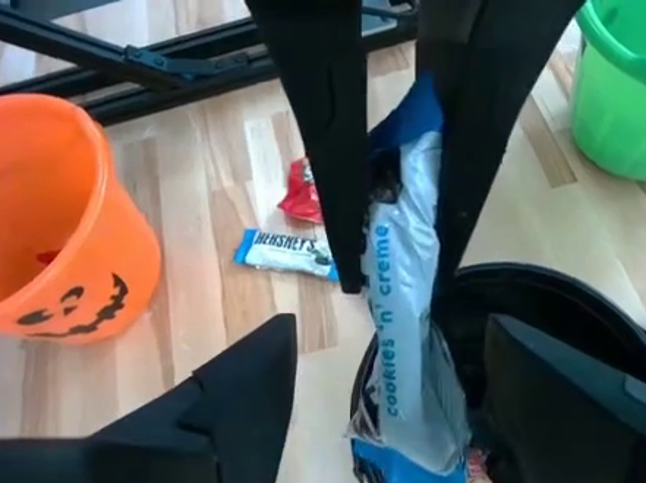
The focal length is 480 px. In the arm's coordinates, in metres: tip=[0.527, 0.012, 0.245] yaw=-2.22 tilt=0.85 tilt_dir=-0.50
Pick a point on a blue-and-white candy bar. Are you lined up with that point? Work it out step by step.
Blue-and-white candy bar: pixel (405, 294)
Where the gripper would land if lowered vertically: (405, 341)
Gap right in the picture ≈ 0.002 m
Gap up in the picture ≈ 0.001 m
Picture right, in the arm's axes = (cos(yaw), sin(yaw)) = (cos(-2.22), sin(-2.22)) = (-0.605, -0.797)
Picture up, in the arm's axes = (-sin(yaw), cos(yaw)) = (0.797, -0.605)
Move = gap right · picture right + gap up · picture up = 0.002 · (-0.605, -0.797) + 0.001 · (0.797, -0.605) = (0.000, -0.002) m
New position = tip + move = (0.527, 0.012) + (0.000, -0.002) = (0.527, 0.010) m
Length of the move = √(0.000² + (-0.002)²) = 0.002 m
Lined up (within 0.02 m)? 0.002 < 0.02, so yes
